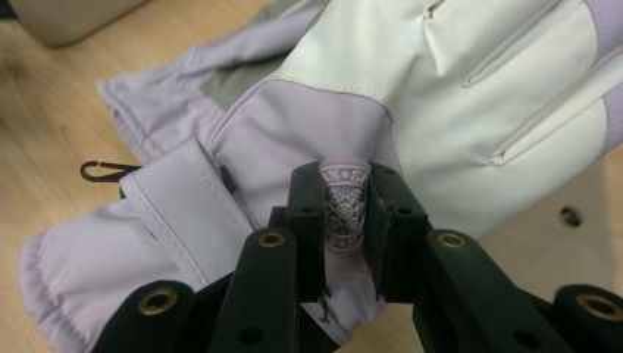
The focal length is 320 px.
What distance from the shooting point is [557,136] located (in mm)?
140

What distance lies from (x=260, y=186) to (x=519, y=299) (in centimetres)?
10.8

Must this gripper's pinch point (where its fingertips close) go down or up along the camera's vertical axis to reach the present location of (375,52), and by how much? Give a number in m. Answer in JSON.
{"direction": "up", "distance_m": 0.053}

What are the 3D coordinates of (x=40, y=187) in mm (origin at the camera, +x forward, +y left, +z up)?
(242, 207, -9)

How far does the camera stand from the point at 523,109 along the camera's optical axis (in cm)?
13.5

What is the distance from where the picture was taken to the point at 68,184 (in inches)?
9.60

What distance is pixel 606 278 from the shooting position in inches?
7.87

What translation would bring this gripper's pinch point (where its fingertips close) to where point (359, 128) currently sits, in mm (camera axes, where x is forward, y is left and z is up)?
(3, -9, 24)

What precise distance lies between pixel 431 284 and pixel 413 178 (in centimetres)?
7.8

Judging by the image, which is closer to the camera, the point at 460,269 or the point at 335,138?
the point at 460,269

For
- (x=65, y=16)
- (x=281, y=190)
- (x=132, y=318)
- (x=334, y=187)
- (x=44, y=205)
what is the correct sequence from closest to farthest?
(x=132, y=318) → (x=334, y=187) → (x=281, y=190) → (x=44, y=205) → (x=65, y=16)

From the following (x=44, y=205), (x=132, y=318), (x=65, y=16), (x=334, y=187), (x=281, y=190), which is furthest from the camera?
(x=65, y=16)

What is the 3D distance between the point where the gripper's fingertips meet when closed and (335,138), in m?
0.021

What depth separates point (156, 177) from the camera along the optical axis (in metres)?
0.111

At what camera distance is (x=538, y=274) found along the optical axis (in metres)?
0.200

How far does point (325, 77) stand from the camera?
121mm

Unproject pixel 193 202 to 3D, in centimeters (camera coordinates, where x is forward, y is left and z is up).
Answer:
(11.1, 4.1, -0.9)

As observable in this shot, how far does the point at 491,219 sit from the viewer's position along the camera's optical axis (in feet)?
0.484

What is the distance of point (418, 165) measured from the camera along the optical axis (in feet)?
0.464

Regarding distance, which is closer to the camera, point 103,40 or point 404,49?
point 404,49

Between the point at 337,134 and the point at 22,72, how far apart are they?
1.121 ft

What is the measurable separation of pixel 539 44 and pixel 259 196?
5.13 inches

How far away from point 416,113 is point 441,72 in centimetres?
1.9

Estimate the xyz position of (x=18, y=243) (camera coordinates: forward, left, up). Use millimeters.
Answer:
(222, 205, -47)

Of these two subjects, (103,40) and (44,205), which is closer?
(44,205)

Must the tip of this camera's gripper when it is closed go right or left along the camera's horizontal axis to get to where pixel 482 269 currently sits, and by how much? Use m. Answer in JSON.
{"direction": "right", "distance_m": 0.024}
